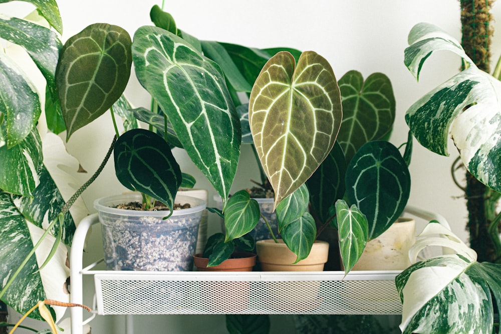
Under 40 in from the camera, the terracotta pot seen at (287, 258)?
yes
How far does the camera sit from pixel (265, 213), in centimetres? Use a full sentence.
Looking through the camera, pixel (265, 213) is about 95.8 cm away.
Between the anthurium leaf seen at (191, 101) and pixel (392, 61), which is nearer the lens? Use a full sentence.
Comparing pixel (392, 61) and the anthurium leaf seen at (191, 101), the smaller distance from the camera belongs to the anthurium leaf seen at (191, 101).
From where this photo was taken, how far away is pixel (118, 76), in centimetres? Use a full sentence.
From where the picture was taken, pixel (118, 76) is about 76.0 cm away.
